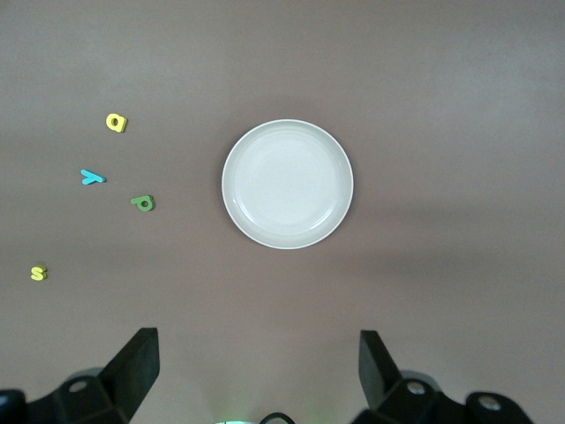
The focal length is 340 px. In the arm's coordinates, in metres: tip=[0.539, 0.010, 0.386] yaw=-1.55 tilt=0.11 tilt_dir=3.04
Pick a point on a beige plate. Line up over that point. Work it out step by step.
Beige plate: at (287, 185)
Where the gripper would land: (278, 196)
Error right in the image ≈ 0.014 m
Error up in the image ≈ 0.018 m
Image right, in the arm's axes = (cos(yaw), sin(yaw)) = (cos(-1.55), sin(-1.55)) = (0.021, -1.000)
Image up, in the arm's axes = (-sin(yaw), cos(yaw)) = (1.000, 0.021)
Move = error right · image right + error up · image up = 0.014 · (0.021, -1.000) + 0.018 · (1.000, 0.021) = (0.018, -0.014) m
Goal = tip + move = (0.539, 0.010) + (0.018, -0.014) = (0.557, -0.004) m
Length of the move = √(0.018² + (-0.014)²) = 0.023 m
Lined up before the move (within 0.02 m)? 0.023 ≥ 0.02, so no
